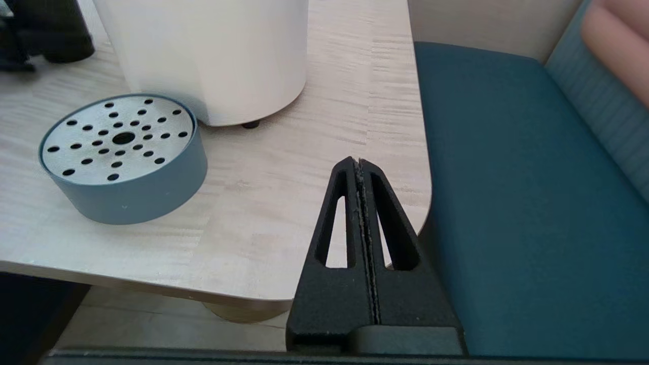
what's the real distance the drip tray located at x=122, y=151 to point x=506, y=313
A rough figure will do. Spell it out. fifty-eight centimetres
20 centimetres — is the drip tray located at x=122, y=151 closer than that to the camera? no
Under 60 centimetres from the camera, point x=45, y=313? no
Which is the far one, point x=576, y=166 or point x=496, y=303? point x=576, y=166
